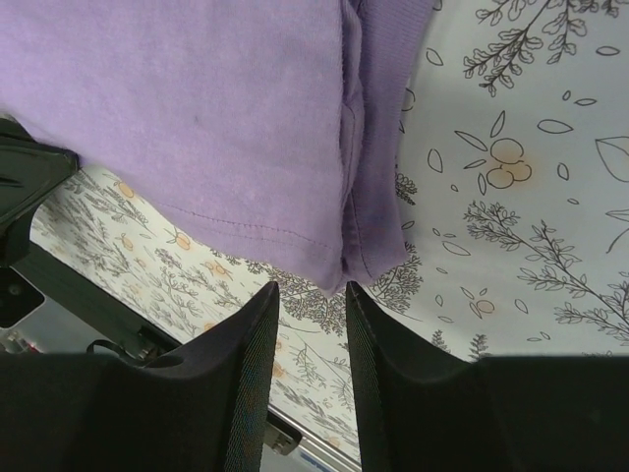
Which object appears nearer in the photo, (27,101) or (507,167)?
(507,167)

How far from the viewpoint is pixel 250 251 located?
0.568 feet

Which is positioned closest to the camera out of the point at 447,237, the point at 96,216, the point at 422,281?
the point at 447,237

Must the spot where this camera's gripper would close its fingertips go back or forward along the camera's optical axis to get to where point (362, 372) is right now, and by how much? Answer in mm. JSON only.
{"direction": "back", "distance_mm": 55}

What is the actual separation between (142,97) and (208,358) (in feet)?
0.40

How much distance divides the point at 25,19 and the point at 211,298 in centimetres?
18.6

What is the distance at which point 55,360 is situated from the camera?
3.4 cm

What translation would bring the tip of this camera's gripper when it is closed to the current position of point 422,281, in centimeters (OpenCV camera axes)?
(4.9, -0.1, 2.3)

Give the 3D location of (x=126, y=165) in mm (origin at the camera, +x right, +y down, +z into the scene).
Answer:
(-85, -34, 174)

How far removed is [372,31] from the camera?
4.32 inches

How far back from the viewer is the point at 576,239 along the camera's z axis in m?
0.13

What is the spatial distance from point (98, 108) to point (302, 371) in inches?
8.35

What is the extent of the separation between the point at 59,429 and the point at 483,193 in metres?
0.13

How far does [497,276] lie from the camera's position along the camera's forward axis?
0.15 metres

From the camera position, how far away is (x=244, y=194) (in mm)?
160

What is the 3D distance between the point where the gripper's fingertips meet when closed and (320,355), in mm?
122

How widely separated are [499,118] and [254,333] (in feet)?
0.31

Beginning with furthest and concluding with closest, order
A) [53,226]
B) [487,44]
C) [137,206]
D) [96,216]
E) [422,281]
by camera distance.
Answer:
[53,226], [96,216], [137,206], [422,281], [487,44]

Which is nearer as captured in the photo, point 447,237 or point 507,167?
point 507,167

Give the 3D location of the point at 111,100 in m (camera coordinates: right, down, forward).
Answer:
(-0.086, -0.059, 0.162)

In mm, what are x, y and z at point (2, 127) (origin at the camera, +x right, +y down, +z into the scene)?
(-182, -66, 223)

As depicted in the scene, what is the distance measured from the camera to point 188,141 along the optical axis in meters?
0.16

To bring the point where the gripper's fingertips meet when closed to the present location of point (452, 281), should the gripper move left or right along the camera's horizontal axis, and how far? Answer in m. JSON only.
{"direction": "right", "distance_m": 0.060}

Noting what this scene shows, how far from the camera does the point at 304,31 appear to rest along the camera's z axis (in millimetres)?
105

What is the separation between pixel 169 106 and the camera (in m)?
0.15

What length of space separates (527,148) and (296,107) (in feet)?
0.24
